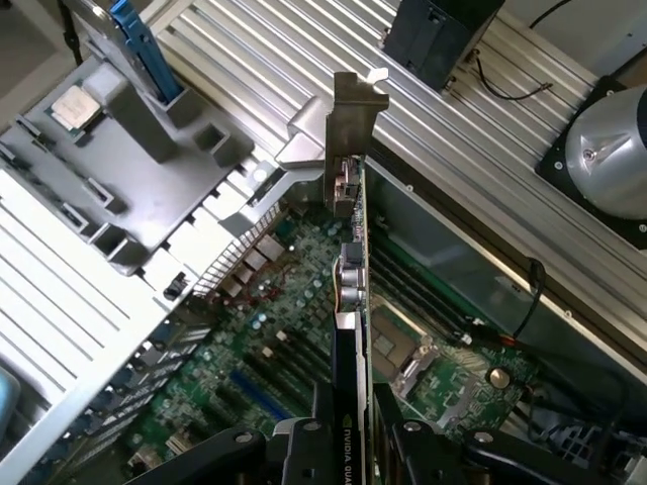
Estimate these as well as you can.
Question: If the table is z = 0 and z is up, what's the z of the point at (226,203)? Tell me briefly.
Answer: Its height is 0.0 cm.

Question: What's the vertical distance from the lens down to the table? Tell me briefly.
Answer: The camera is at 43.5 cm.

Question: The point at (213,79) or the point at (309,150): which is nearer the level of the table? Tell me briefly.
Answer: The point at (213,79) is lower.

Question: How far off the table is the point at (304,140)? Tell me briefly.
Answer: Its height is 16.8 cm.

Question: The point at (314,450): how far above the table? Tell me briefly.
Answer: Its height is 34.1 cm.

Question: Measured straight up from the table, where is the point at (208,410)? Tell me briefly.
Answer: Its height is 2.1 cm.

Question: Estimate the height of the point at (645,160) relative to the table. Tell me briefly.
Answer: It's 8.3 cm up.

